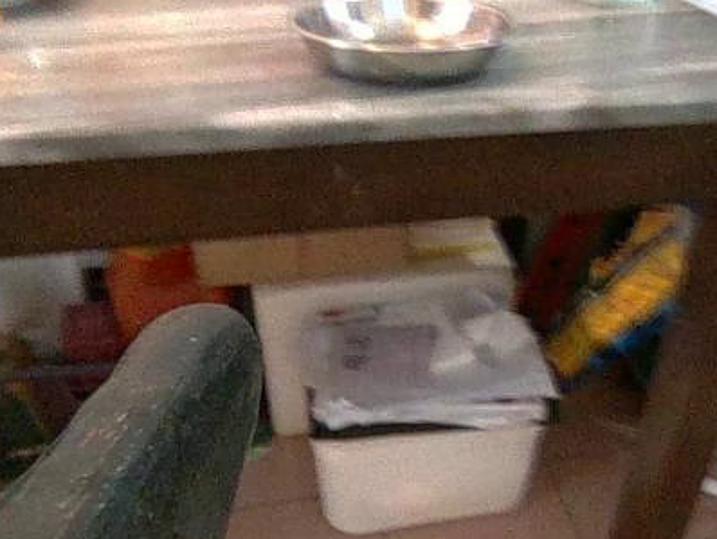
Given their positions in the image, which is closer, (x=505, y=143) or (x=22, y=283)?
(x=505, y=143)

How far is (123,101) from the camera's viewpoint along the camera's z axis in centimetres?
47.0

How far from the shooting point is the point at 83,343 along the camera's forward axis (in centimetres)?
108.9

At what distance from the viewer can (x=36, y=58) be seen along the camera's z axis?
54.8 cm

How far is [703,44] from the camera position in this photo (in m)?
0.590

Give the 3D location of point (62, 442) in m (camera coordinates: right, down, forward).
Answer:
(-0.027, 0.016, 0.071)

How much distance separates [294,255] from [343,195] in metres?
0.540

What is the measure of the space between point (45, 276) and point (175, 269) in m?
0.226

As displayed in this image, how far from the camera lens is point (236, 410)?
9.3cm

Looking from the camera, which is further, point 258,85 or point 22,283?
point 22,283

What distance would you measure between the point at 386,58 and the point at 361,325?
0.591m

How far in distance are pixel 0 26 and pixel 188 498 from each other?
0.642 m

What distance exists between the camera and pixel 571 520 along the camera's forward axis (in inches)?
40.63

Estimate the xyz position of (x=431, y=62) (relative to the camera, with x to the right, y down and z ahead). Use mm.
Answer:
(47, -130, 468)

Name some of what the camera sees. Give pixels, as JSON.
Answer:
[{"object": "steel bowl", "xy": [402, 35]}]

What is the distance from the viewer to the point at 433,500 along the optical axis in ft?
3.336

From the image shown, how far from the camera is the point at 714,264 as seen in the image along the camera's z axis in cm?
61.3

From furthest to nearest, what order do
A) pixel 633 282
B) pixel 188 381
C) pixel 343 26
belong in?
pixel 633 282 → pixel 343 26 → pixel 188 381
